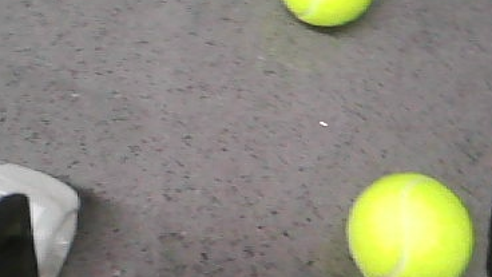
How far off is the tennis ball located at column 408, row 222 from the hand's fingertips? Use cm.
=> 25.1 centimeters
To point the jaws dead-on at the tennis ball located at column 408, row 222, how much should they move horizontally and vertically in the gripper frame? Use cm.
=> 7.8 centimeters to the right; 13.5 centimeters down
